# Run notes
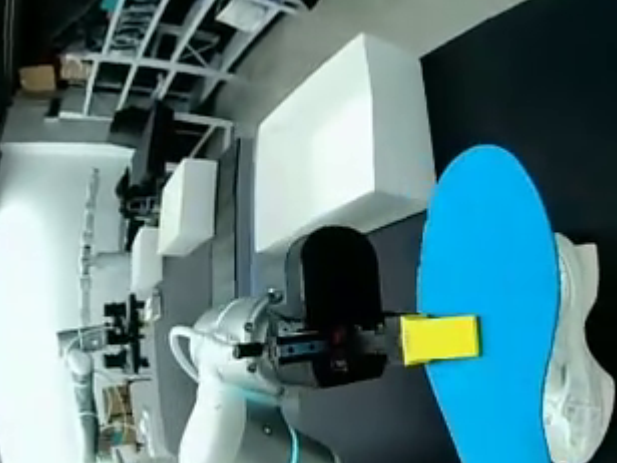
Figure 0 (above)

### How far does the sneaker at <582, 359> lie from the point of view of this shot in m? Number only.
0.36

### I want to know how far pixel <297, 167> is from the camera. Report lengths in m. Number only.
0.78

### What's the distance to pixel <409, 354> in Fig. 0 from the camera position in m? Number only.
0.21

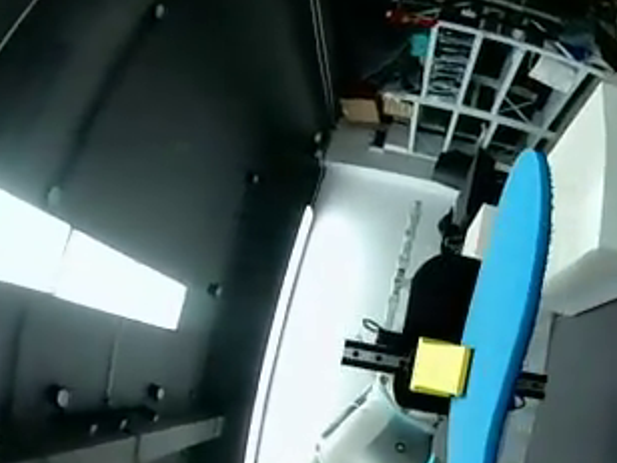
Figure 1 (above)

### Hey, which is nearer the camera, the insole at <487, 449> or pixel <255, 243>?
insole at <487, 449>

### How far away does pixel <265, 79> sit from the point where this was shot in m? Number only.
4.47

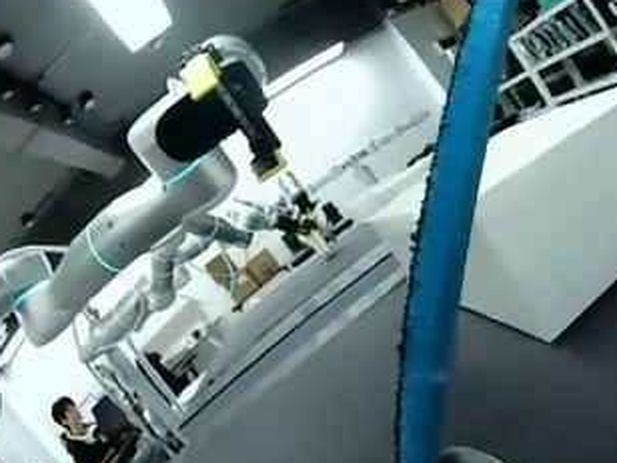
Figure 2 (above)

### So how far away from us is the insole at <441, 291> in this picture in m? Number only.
0.07

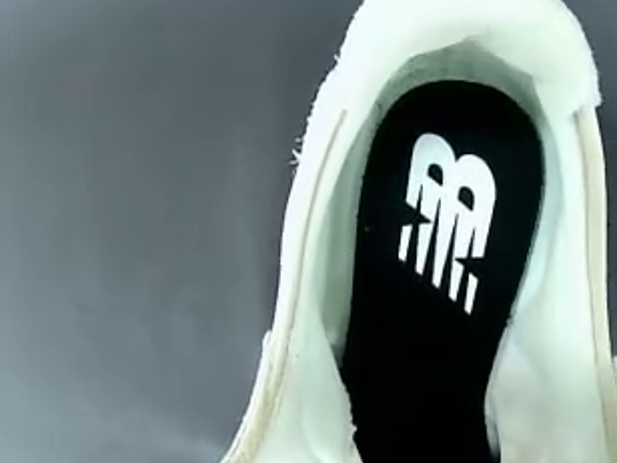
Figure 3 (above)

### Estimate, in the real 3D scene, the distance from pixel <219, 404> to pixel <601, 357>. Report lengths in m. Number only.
0.19

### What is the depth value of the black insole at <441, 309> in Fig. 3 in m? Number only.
0.14

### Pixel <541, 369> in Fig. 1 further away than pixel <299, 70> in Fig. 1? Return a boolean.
False

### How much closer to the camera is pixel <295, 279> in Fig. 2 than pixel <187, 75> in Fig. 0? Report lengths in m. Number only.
2.38

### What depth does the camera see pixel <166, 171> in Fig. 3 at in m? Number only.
0.20

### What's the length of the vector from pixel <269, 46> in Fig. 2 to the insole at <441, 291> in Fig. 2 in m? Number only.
5.17

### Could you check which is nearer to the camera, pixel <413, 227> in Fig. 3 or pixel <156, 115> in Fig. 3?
pixel <413, 227> in Fig. 3

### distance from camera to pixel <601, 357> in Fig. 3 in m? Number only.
0.08

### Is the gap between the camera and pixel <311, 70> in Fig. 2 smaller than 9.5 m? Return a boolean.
True

